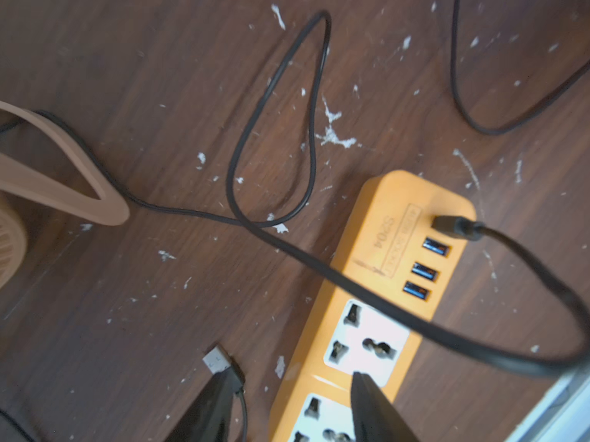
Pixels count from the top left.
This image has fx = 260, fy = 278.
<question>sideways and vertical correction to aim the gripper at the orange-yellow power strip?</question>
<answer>Needs 5.4 cm to the right and 1.5 cm up to point at the orange-yellow power strip.</answer>
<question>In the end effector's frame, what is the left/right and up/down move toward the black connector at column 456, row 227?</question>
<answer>Translate 7.4 cm to the right and 3.5 cm up.</answer>
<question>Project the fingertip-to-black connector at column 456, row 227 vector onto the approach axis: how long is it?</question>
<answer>I'd say 3.8 cm.</answer>
